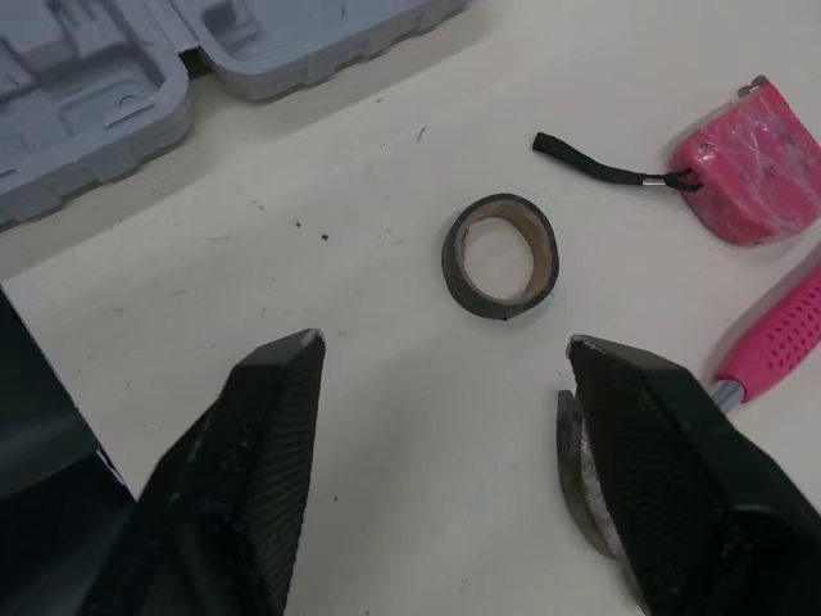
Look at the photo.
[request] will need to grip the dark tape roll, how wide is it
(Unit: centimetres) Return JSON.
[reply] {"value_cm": 4.2}
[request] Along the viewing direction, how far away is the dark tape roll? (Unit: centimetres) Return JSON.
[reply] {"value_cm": 18.0}
